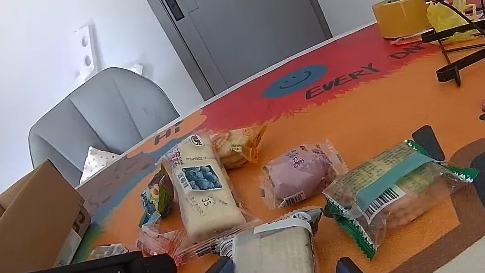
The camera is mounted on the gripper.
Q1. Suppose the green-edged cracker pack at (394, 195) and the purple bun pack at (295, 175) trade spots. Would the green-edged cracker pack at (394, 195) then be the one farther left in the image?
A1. yes

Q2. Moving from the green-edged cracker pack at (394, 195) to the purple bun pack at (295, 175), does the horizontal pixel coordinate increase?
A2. no

